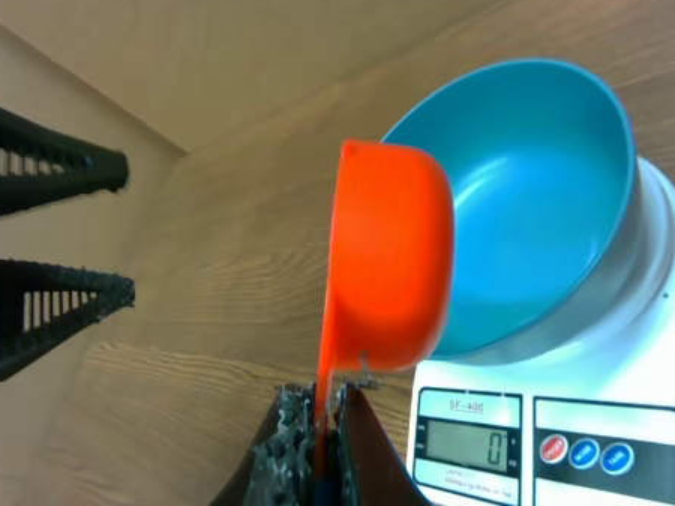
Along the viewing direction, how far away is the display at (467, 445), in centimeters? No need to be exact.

27

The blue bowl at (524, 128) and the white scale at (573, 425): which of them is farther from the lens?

blue bowl

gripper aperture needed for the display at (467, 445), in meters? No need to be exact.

0.02

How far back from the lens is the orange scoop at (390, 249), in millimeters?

91

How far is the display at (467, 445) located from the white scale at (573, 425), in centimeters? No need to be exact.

6

